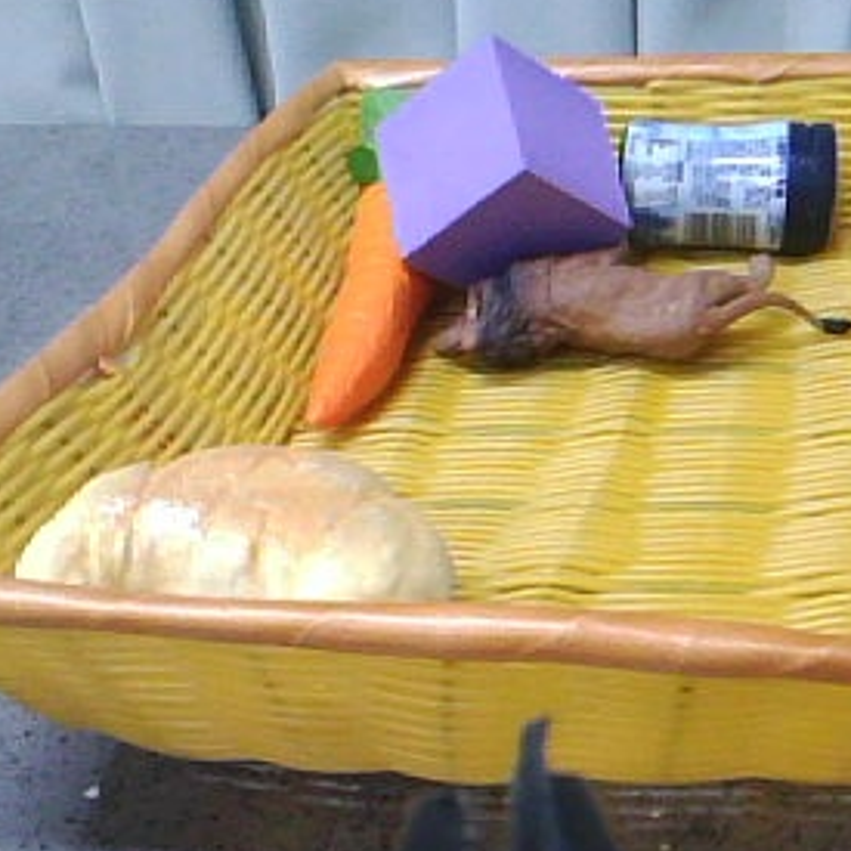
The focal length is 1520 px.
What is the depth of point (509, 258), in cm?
52.2
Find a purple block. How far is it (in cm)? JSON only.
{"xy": [502, 174], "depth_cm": 48.9}
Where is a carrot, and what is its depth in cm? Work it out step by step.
Location: (379, 304)
Edge pixels: (334, 301), (415, 322)
Size in the image = sqrt((415 - 334)^2 + (322 - 301)^2) = 84 px
Physical size ≈ 2.8 cm
Distance from the camera = focal length * physical size / size in the image = 1520 * 2.8 / 84 = 50.7 cm
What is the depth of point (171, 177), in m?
0.73
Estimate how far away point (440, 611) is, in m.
0.28
